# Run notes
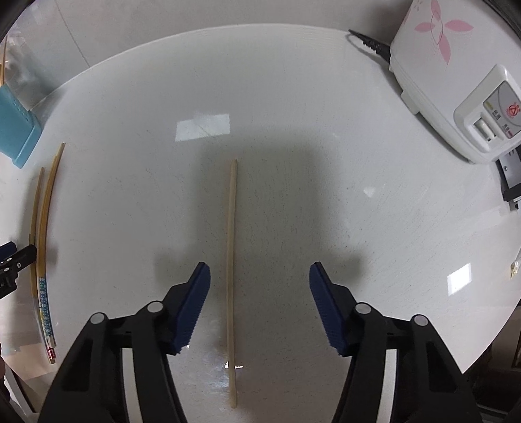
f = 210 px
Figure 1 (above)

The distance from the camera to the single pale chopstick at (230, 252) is 14.2 cm.
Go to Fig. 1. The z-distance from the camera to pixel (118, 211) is 14.6 cm.
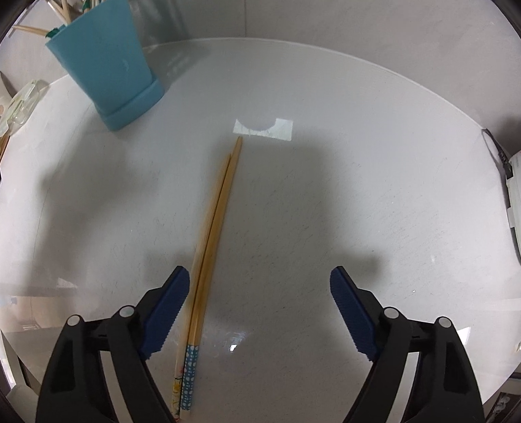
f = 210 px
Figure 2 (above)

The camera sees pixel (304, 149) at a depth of 16.7 cm.
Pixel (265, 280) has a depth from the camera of 13.7 cm.
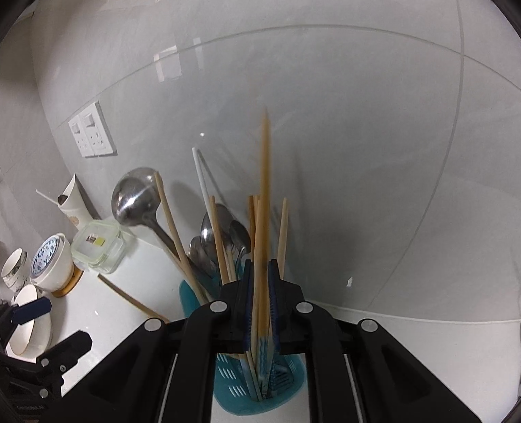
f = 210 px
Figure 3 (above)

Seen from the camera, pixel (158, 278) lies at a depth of 37.2 cm.
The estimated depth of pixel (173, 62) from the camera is 13.6 cm.
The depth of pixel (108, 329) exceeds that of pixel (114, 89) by 10.7 cm.
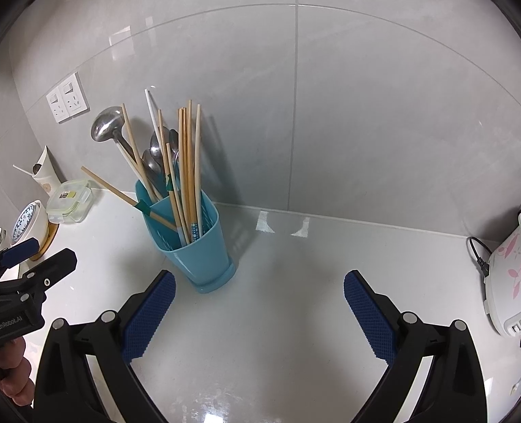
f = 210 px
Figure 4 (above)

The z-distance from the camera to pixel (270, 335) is 25.7 cm.
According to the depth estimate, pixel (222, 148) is 31.3 cm from the camera.
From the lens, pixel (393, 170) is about 27.0 cm away.
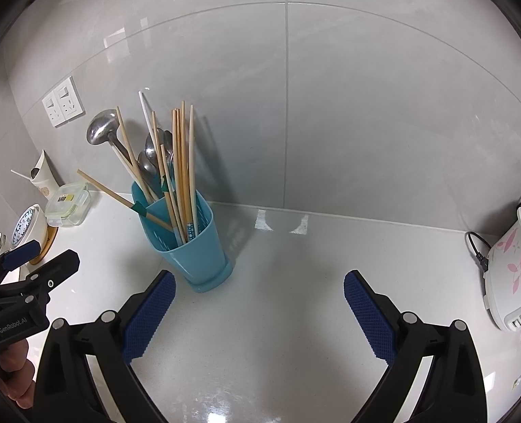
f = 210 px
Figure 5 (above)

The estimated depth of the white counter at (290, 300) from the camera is 29.0 cm.
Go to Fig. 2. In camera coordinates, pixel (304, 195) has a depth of 15.5 cm.
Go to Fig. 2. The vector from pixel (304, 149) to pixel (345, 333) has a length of 15.1 cm.
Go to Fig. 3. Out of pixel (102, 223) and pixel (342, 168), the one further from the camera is pixel (102, 223).
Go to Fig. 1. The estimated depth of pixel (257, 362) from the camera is 11.9 cm.
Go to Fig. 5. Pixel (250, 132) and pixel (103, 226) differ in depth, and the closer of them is pixel (250, 132).
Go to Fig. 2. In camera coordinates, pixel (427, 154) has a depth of 17.4 cm.
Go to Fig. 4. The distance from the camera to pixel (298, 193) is 35.5 cm.
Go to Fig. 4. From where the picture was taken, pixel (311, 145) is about 27.8 cm away.
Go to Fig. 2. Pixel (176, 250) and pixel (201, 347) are 7.4 cm apart.
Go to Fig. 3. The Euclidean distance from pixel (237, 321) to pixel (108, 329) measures 40.2 cm.
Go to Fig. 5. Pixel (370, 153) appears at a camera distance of 26.3 cm.
